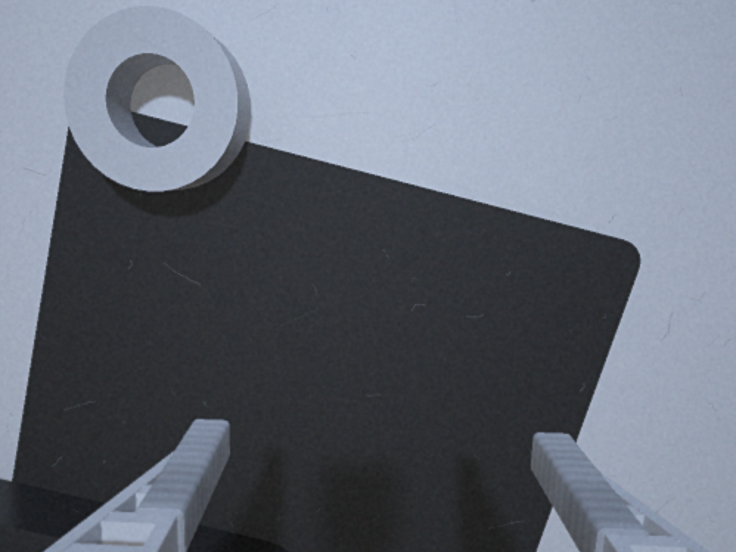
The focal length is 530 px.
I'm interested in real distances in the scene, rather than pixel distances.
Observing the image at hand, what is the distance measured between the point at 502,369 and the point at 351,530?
0.10 meters

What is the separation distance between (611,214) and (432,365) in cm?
8.9

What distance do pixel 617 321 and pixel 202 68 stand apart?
0.18 meters

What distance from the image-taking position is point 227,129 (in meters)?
0.18

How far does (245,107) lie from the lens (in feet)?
0.62

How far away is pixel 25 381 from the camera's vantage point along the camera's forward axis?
0.728 feet

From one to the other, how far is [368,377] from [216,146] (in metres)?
0.11

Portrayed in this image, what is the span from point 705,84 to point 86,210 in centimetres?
23.9

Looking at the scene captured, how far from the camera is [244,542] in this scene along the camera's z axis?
227 millimetres

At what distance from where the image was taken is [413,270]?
0.21 m

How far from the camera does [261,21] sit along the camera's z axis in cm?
19.2

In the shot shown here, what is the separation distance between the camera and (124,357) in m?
0.22

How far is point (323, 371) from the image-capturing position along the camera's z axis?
21.6 cm

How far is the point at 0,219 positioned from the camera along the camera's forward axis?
0.21m

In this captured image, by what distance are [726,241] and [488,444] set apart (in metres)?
0.12

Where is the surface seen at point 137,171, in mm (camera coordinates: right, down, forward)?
(-82, -37, 183)

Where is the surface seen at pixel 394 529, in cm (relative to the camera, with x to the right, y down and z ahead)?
(1.1, 10.8, 22.9)

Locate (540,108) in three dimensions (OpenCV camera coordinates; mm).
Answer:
(64, -62, 197)
